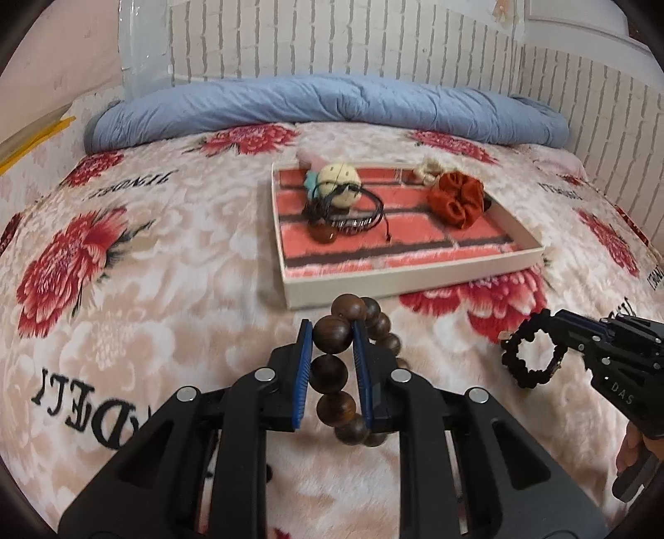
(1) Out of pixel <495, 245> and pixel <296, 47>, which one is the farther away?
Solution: Measured from the camera, the farther of pixel <495, 245> and pixel <296, 47> is pixel <296, 47>.
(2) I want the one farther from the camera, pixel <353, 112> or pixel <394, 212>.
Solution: Ranking pixel <353, 112> and pixel <394, 212> by depth, the farther comes out as pixel <353, 112>.
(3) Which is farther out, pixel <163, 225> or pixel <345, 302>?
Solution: Of pixel <163, 225> and pixel <345, 302>, the more distant from the viewpoint is pixel <163, 225>.
